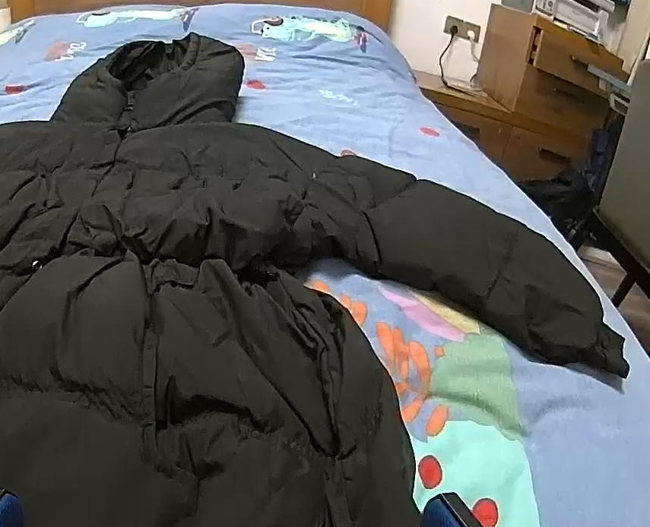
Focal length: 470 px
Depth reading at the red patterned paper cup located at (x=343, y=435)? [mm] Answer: No red patterned paper cup in view, so I can't say.
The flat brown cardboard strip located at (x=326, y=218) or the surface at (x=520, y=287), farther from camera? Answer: I can't spot any flat brown cardboard strip.
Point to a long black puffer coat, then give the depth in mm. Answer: (x=99, y=417), 195 mm
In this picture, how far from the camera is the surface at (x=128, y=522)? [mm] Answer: I'd say 162 mm.
